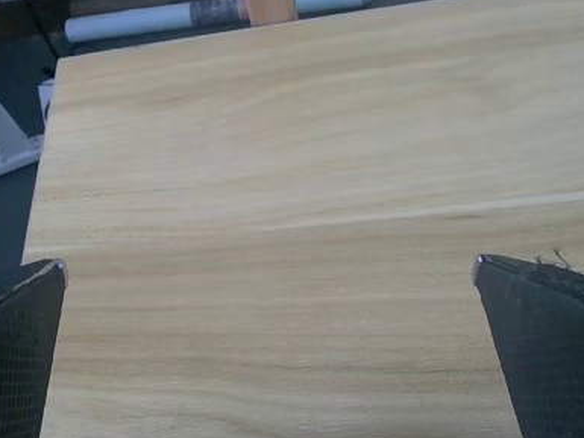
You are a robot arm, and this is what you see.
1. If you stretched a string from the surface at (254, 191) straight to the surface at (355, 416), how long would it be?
8.5 centimetres
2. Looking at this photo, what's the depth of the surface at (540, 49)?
23.6 centimetres
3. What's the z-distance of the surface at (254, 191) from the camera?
21.3 centimetres
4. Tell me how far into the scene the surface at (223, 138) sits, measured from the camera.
22.8 centimetres
